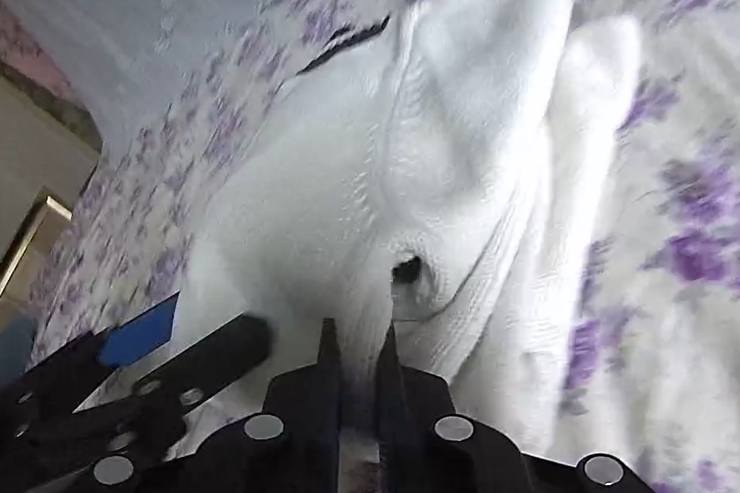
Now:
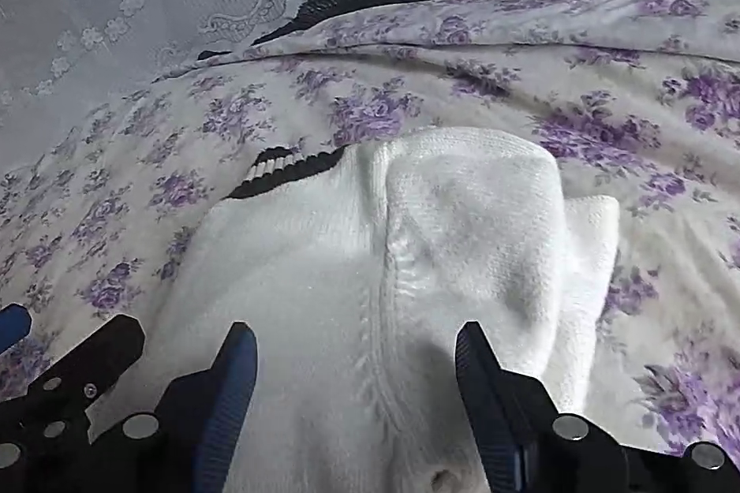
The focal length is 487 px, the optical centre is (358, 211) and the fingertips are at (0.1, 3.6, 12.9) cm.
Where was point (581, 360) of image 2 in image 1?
[598, 161]
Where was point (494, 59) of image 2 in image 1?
out of view
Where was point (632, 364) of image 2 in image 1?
[654, 161]
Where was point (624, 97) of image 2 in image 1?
out of view
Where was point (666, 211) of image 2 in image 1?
[688, 24]
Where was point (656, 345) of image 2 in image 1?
[681, 143]
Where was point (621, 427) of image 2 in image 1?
[634, 217]
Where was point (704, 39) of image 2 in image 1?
out of view
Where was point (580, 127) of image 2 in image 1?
out of view
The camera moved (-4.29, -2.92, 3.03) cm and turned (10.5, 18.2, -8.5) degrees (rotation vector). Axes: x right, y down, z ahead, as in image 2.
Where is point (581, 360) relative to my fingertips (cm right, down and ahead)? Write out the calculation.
Same point in image 1: (598, 161)
Lens distortion: large, but it mostly cancels out here
Without the rotation = (598, 161) rotated by (-10.5, -18.2, 8.5) degrees = (425, 273)
Shift in x = 425 - 581 = -156 px
Pixels from centre = 425 - 358 = 67 px
Depth = (focal length * move right - pixels from centre * move ahead) / shift = (487 * (-4.29) - 67 * 3.03) / (-156) = (-2089.23 - 203.01) / (-156) = -2292.24 / (-156) = 14.7 cm
Right of the camera: about 7.6 cm
Down from the camera: about 5.0 cm
From the fingertips = (right, down, depth) - fingertips = (7.6, 5.0, 14.7) - (0.1, 3.6, 12.9) = (7.5, 1.4, 1.8) cm
Is that point where the fingertips would close? no
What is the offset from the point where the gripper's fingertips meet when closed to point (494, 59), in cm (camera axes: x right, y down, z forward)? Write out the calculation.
Same point in image 1: out of view, so can't triangulate
Depth by eye: about 30.0 cm
Right of the camera: about 8.9 cm
Down from the camera: about -10.0 cm
From the fingertips = (right, down, depth) - fingertips = (8.9, -10.0, 30.0) - (0.1, 3.6, 12.9) = (8.8, -13.6, 17.1) cm
Is that point where the fingertips would close? no
